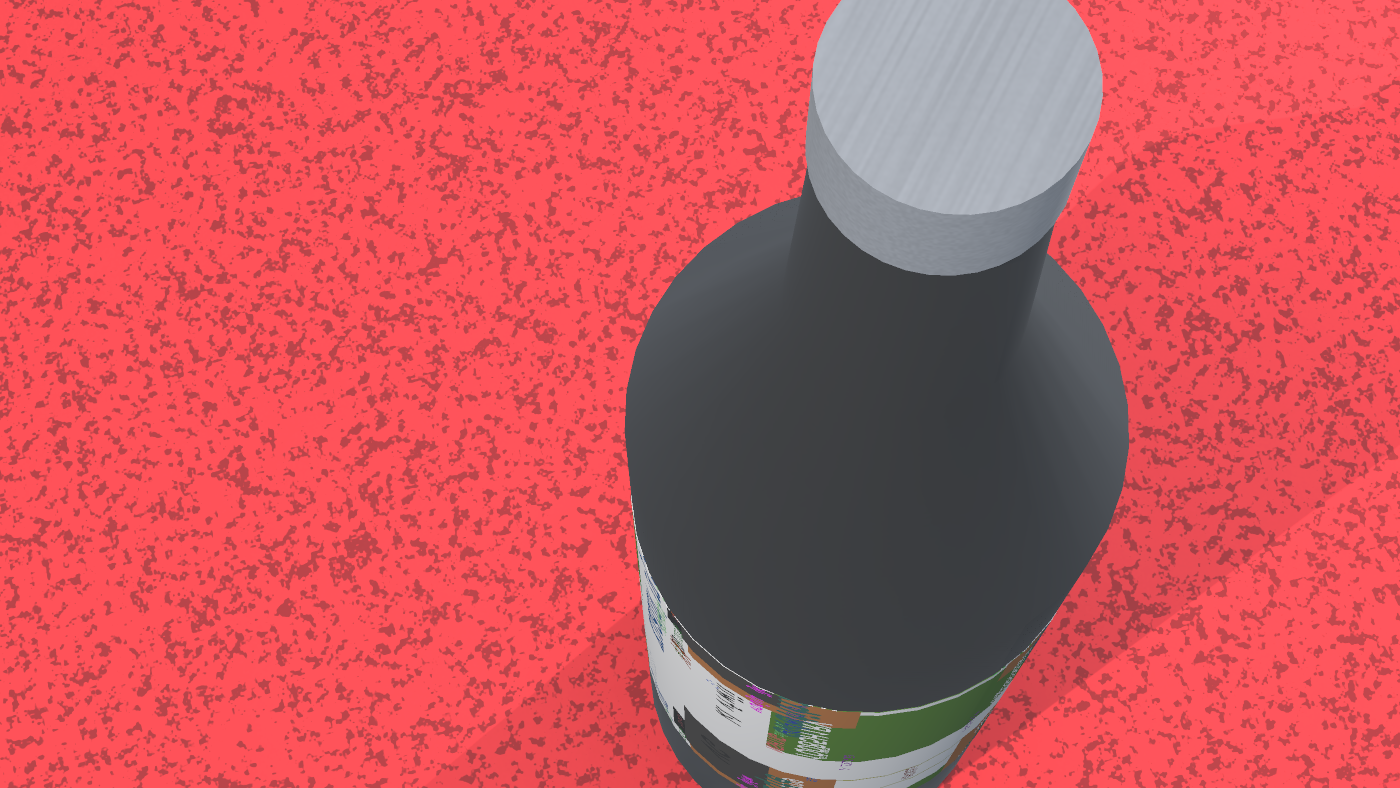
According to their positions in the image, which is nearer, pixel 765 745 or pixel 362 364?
pixel 765 745

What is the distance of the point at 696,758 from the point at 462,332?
125 mm

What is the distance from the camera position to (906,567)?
0.318m

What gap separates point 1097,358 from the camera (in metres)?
0.334

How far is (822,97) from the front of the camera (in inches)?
9.35

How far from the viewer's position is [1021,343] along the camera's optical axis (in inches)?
11.70

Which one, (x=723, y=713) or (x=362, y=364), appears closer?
(x=723, y=713)

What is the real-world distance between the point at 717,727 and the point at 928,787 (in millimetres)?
83

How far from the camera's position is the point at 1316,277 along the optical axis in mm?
554

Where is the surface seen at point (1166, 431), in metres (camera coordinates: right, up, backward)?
(0.109, -0.009, -0.542)

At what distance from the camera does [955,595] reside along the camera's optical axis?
325mm

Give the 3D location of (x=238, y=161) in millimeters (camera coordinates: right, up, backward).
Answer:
(-113, 57, -563)

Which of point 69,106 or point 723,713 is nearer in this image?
point 723,713

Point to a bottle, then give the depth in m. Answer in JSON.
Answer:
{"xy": [879, 412], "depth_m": 0.294}

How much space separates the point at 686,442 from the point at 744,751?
4.82 inches

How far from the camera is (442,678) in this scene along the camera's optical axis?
52.3 centimetres

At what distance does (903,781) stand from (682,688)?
56 millimetres

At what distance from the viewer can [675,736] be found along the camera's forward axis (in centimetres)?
49.1
